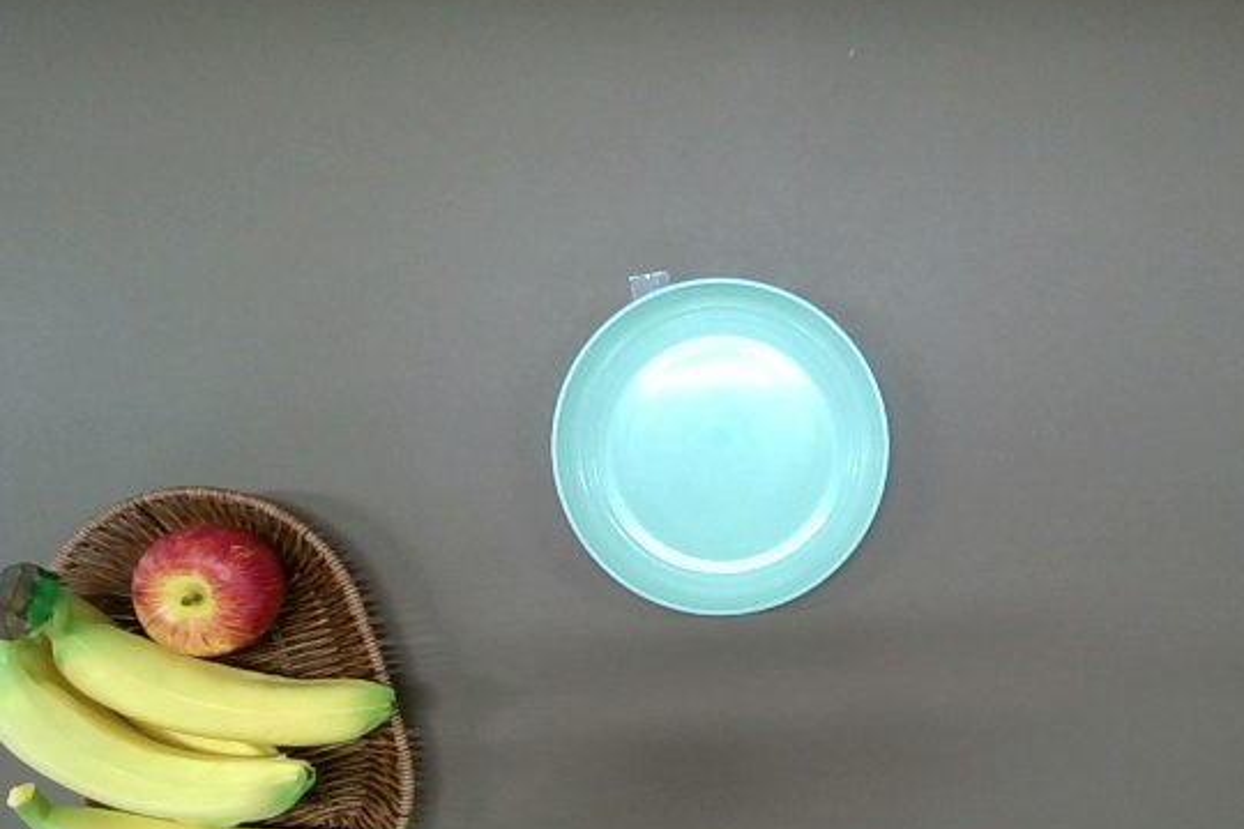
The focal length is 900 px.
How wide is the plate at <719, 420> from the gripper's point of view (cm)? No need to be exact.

around 20 centimeters

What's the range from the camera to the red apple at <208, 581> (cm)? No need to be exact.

around 50 centimeters

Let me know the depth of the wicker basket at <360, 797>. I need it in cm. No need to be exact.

around 56 centimeters

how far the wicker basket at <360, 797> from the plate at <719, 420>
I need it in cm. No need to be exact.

around 33 centimeters

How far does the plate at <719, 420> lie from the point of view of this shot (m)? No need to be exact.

around 0.54 meters

